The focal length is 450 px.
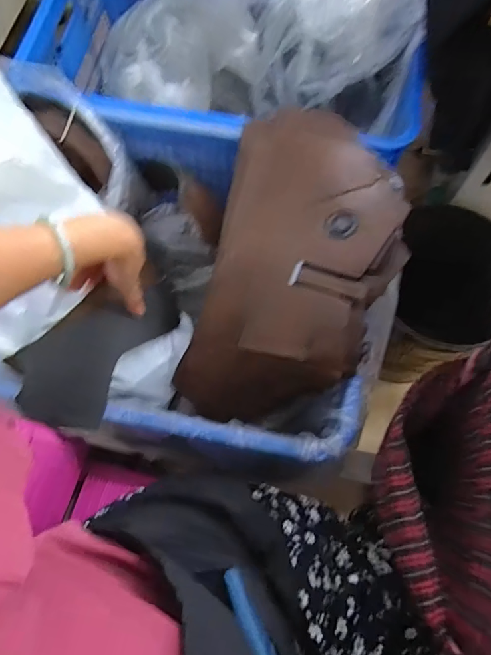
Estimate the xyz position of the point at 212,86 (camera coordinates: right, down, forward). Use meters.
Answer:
(-0.058, -0.427, 0.796)

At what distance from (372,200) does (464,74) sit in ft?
1.34

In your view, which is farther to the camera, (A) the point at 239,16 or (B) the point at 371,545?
(A) the point at 239,16

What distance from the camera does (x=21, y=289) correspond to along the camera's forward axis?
34.7 centimetres

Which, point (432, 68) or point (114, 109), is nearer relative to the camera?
point (114, 109)

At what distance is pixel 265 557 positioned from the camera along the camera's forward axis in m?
0.41

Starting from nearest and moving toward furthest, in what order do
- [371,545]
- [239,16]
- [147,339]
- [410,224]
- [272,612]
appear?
[272,612] → [371,545] → [147,339] → [239,16] → [410,224]

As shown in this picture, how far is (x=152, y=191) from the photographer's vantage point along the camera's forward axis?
2.256 ft

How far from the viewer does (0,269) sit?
32.1 centimetres

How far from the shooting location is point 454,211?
0.88 metres

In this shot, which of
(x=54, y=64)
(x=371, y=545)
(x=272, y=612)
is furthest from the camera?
(x=54, y=64)

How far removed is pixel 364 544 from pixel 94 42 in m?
0.92

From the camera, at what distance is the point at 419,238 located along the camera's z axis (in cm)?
93.5

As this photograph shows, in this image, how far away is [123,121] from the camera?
1.983 feet

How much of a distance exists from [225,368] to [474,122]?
0.62m

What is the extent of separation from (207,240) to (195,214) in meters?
0.04

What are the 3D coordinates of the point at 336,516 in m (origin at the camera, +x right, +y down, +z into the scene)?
(0.100, 0.207, 0.492)

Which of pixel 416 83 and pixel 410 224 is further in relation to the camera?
pixel 410 224

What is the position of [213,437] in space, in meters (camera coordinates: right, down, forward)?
(-0.034, 0.118, 0.480)

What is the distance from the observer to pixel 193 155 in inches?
25.68

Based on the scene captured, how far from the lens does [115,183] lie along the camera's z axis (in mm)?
602

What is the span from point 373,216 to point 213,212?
0.684 feet

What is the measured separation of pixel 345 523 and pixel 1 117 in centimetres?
57.4
